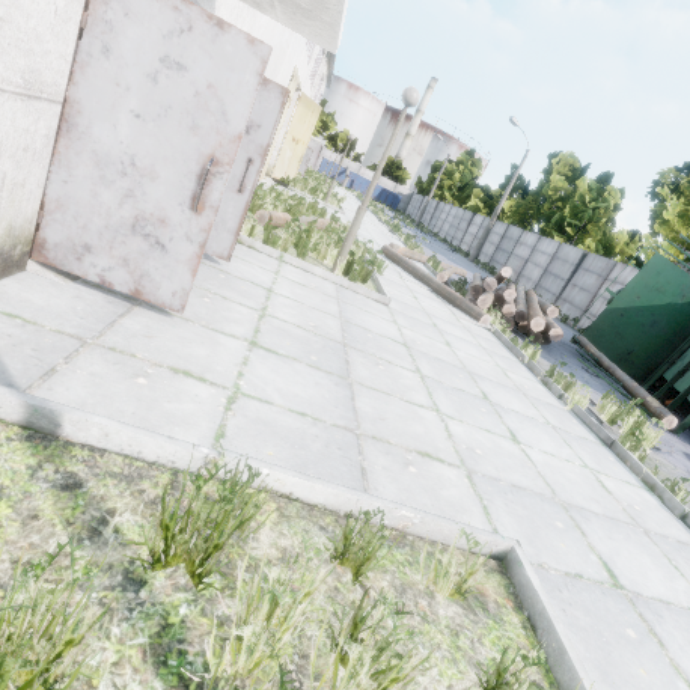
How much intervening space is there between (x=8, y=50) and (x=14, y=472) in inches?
92.4

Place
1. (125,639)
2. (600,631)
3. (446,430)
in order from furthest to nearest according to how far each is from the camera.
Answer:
(446,430), (600,631), (125,639)

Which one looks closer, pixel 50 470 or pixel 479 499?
pixel 50 470

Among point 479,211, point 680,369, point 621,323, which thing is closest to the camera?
point 680,369

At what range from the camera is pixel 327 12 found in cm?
457

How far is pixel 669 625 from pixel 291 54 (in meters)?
15.9

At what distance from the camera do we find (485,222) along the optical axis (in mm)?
41380

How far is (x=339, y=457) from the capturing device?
337cm

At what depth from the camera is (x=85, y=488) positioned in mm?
2273

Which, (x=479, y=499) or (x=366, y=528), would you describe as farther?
(x=479, y=499)

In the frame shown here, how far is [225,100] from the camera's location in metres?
3.72

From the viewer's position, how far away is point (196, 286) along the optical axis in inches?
212

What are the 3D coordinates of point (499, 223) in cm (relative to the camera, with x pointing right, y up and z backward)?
(1257, 974, -3834)

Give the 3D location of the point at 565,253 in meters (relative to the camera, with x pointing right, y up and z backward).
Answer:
(13.02, 5.32, -27.44)

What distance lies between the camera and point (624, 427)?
7469 mm

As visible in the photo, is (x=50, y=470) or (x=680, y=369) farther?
(x=680, y=369)

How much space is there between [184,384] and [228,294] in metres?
2.31

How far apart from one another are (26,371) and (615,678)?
3.68 m

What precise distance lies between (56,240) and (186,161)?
1.20 meters

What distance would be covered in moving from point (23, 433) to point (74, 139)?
7.78ft

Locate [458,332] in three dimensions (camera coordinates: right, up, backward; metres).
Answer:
(2.27, 0.24, -9.35)

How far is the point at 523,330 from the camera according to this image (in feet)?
42.5

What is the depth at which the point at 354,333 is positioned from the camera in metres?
6.27
